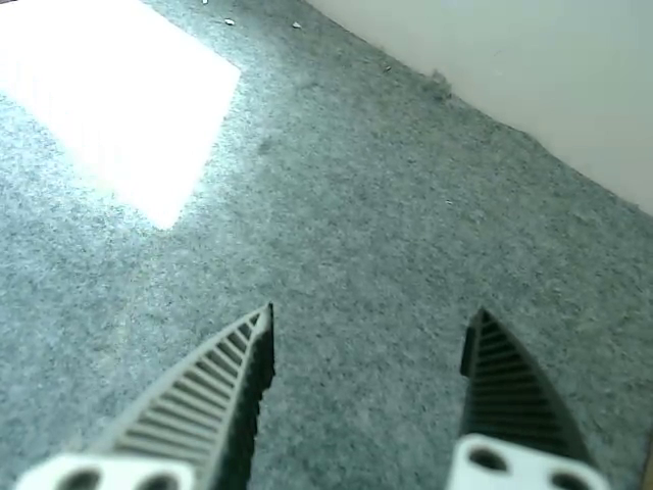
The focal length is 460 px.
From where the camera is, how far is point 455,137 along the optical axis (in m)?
0.30

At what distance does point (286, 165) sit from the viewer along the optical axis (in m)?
0.24

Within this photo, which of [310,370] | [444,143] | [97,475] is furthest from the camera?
[444,143]

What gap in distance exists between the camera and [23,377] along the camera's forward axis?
17.1cm

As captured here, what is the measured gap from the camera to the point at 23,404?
0.551 ft

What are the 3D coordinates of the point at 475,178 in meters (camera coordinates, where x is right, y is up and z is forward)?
(0.096, 0.039, 0.286)

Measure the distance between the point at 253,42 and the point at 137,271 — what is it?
0.514 ft

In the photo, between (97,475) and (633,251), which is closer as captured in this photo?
(97,475)

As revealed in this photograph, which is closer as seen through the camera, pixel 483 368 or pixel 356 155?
pixel 483 368

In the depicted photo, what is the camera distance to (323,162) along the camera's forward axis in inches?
9.97

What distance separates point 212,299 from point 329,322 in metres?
0.05

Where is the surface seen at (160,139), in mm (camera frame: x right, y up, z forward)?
(-78, 51, 231)

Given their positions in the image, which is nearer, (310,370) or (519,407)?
(519,407)

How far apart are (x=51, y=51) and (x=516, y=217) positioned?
0.27m

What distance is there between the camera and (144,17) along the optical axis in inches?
10.15

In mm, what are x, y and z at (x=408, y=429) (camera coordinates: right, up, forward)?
(39, -81, 203)

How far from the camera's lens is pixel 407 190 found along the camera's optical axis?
0.864 ft

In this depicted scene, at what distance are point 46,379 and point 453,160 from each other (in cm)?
23.8

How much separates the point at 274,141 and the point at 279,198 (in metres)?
0.04

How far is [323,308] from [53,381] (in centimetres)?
11.1

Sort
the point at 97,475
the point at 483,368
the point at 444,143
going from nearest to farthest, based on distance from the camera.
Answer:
the point at 97,475 → the point at 483,368 → the point at 444,143

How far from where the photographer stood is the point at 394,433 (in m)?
0.20

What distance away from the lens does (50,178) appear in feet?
0.68
